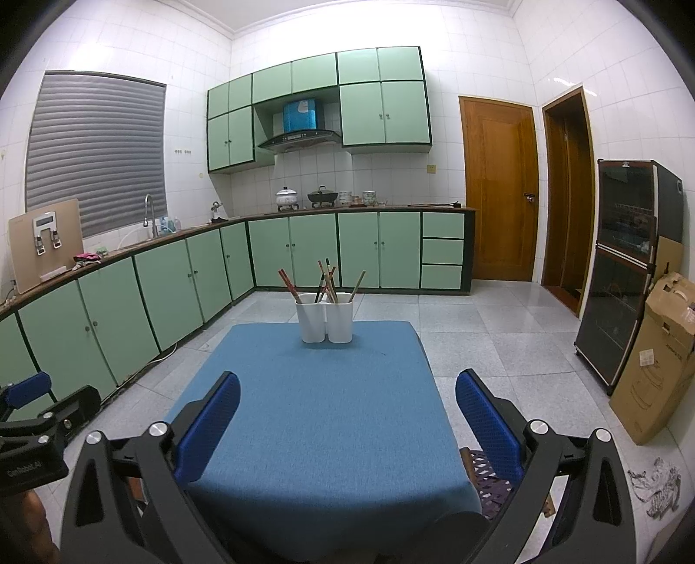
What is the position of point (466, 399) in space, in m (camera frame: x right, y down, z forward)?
(0.052, 0.046, 0.103)

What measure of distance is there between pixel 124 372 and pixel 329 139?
263.7 cm

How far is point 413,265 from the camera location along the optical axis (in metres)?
2.336

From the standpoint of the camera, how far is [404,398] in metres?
0.519

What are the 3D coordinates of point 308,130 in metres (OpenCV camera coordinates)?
(-0.364, -1.540, 2.129)

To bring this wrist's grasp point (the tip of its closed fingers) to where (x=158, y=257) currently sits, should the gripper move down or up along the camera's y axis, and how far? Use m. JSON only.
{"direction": "up", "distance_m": 0.298}

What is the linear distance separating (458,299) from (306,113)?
2344 millimetres

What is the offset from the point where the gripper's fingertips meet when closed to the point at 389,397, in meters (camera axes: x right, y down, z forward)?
(0.087, 0.176, 0.397)

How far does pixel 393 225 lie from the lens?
2.245 m

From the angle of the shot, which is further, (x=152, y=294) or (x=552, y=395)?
(x=152, y=294)

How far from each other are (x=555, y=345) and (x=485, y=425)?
1924 mm

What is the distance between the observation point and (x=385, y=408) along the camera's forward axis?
496 millimetres

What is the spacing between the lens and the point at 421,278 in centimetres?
236.7

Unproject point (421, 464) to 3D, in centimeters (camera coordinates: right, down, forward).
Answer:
(12.1, 27.6, 36.0)

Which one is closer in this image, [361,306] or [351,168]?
[361,306]

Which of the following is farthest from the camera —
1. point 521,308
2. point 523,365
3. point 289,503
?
point 521,308

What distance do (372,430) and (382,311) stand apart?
170.3 cm

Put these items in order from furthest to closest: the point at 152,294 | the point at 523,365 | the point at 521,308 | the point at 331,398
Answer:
1. the point at 521,308
2. the point at 152,294
3. the point at 523,365
4. the point at 331,398

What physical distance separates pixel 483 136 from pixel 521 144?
18.41 inches

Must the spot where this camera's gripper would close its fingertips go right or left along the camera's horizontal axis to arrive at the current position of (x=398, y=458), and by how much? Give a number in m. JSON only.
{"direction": "right", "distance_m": 0.084}

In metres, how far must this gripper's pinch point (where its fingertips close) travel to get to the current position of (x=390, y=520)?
0.352

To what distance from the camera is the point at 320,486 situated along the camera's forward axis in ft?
1.098

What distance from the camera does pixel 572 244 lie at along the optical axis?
2.163 m

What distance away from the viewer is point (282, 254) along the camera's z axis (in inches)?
100.98

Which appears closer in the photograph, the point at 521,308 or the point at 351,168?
the point at 521,308

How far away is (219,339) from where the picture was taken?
1.813 meters

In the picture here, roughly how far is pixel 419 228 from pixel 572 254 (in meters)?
1.929
